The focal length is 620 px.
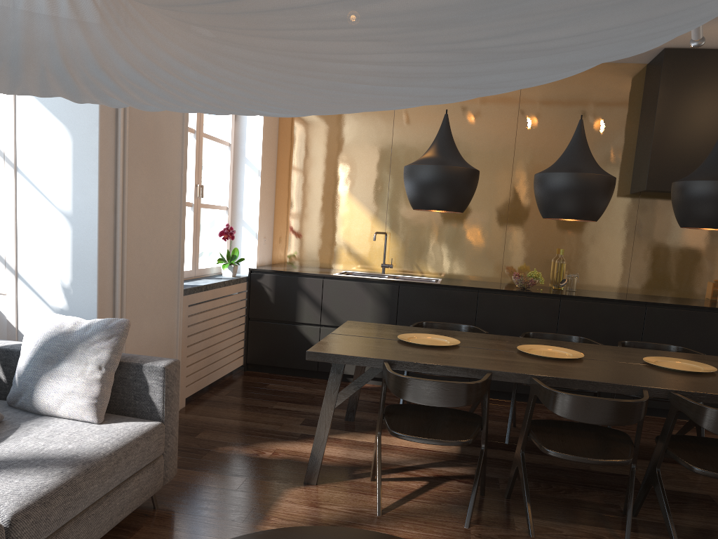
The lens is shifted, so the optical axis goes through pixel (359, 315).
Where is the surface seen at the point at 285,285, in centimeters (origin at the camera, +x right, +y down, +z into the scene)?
(-62, -26, 516)

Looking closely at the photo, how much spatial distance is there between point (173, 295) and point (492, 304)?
7.97ft

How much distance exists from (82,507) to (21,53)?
181 centimetres

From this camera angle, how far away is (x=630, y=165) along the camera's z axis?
5239 mm

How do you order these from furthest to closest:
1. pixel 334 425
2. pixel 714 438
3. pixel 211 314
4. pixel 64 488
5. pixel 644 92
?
pixel 644 92, pixel 211 314, pixel 334 425, pixel 714 438, pixel 64 488

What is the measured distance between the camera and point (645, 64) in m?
5.12

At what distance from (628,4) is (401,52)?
17 cm

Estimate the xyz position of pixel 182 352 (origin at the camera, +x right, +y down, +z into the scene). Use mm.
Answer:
(-1171, 242, 4119)

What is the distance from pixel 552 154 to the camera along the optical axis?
5332 millimetres

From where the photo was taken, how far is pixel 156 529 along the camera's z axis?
8.44 ft

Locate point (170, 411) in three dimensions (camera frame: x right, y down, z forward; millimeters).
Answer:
(-834, 422, 2745)

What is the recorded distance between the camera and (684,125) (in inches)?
185

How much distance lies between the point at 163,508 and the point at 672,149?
14.3 ft

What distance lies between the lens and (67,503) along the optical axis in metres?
2.03

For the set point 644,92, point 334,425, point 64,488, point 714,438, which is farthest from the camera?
point 644,92

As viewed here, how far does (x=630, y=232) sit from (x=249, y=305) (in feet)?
10.9

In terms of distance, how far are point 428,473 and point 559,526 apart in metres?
0.76

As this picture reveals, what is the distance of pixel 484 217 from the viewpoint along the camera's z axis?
5496 mm

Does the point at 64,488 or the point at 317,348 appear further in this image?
the point at 317,348

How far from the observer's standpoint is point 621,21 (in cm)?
49

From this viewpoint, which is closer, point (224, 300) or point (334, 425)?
point (334, 425)

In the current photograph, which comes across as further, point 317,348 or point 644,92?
point 644,92

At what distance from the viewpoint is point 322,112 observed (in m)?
0.88
